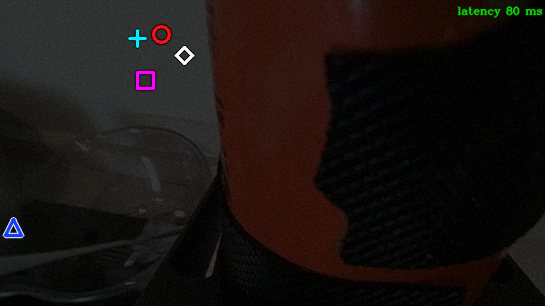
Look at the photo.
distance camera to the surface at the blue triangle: 38.9 centimeters
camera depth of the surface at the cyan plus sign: 36.1 centimeters
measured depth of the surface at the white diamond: 35.9 centimeters
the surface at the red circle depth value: 34.8 centimeters
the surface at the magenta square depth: 39.5 centimeters
